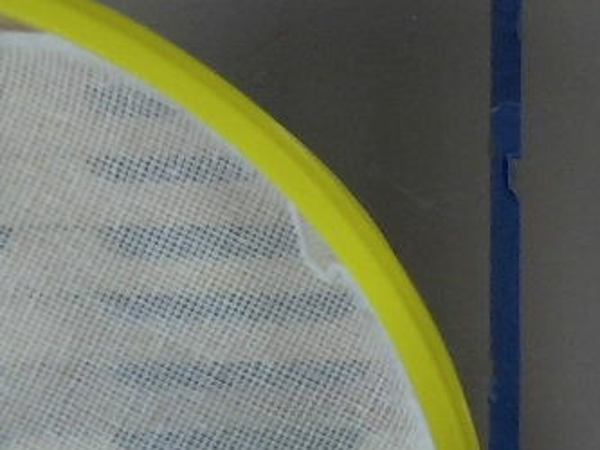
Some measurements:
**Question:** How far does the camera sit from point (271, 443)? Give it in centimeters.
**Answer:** 17.2 cm

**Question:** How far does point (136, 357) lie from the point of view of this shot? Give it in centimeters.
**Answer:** 17.4 cm

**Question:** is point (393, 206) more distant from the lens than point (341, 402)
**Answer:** Yes

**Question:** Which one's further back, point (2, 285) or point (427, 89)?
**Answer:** Point (427, 89)

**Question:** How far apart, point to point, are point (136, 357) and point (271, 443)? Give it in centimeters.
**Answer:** 3.2 cm

